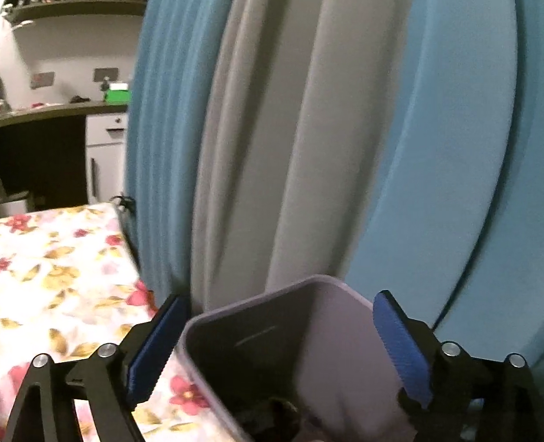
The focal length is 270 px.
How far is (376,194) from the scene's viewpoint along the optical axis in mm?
294

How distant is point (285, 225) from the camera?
0.344 metres

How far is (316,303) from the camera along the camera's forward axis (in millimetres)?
338

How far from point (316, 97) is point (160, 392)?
0.339m

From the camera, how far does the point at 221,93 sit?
35.4cm

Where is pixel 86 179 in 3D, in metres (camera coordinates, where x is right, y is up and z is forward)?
(-0.912, 0.208, 1.058)

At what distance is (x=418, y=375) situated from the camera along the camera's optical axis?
6.4 cm

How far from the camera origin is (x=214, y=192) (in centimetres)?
39.1

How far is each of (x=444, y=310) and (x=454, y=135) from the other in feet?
0.641

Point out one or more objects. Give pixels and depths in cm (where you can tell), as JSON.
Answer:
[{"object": "pale lilac trash bin", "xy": [343, 336], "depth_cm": 32.5}, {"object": "floral sheet", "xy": [35, 280]}]

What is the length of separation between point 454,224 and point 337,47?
0.740 ft

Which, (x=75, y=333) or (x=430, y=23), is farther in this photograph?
(x=75, y=333)

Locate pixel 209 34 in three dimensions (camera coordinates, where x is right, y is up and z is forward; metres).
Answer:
(-0.105, 0.308, 0.349)

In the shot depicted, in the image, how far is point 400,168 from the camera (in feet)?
0.822

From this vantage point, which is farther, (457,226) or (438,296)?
(438,296)

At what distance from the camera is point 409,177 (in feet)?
0.801

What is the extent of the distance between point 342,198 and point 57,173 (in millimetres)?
1393

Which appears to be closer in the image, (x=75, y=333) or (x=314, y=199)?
(x=75, y=333)
